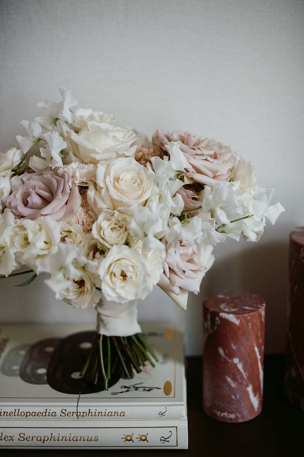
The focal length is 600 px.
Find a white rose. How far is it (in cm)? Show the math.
Pixel: (101, 143)
Edge pixels: (70, 144), (136, 138)
Apparent size = √((136 - 70)² + (144 - 138)²) = 66 px
Actual size ≈ 7.9 cm
Distance from the camera = focal length × actual size / apparent size = 600 × 7.9 / 66 = 71.8 cm
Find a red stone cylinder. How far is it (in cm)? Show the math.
Pixel: (233, 355)
Edge pixels: (232, 421), (233, 290)
Apparent size = √((233 - 232)² + (421 - 290)²) = 131 px
Actual size ≈ 16.7 cm
Distance from the camera = focal length × actual size / apparent size = 600 × 16.7 / 131 = 76.5 cm
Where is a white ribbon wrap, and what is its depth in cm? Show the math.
Pixel: (117, 318)
Edge pixels: (97, 315), (137, 322)
Apparent size = √((137 - 97)² + (322 - 315)²) = 41 px
Actual size ≈ 5.3 cm
Distance from the camera = focal length × actual size / apparent size = 600 × 5.3 / 41 = 77.6 cm
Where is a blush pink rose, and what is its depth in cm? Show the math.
Pixel: (199, 156)
Edge pixels: (156, 130), (231, 175)
Apparent size = √((231 - 156)² + (175 - 130)²) = 87 px
Actual size ≈ 10.4 cm
Distance from the camera = focal length × actual size / apparent size = 600 × 10.4 / 87 = 71.7 cm
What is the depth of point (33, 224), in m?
0.660
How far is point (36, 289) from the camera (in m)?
0.917
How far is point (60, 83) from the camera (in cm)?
86.5
